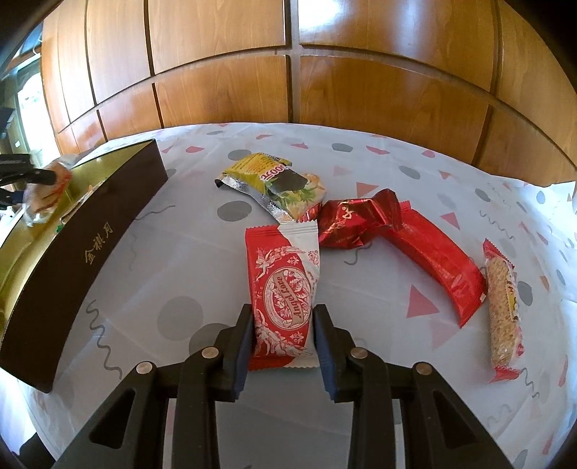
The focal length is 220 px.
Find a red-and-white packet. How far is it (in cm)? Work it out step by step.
Pixel: (283, 258)
Opposite edges: (250, 296), (314, 294)
Apparent size = sqrt((314 - 250)^2 + (296 - 294)^2) = 64 px
Actual size ≈ 3.5 cm
Depth = focal length * actual size / apparent size = 220 * 3.5 / 64 = 12.0 cm
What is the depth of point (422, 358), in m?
0.100
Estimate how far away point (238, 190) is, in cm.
20.7
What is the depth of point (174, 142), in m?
0.334
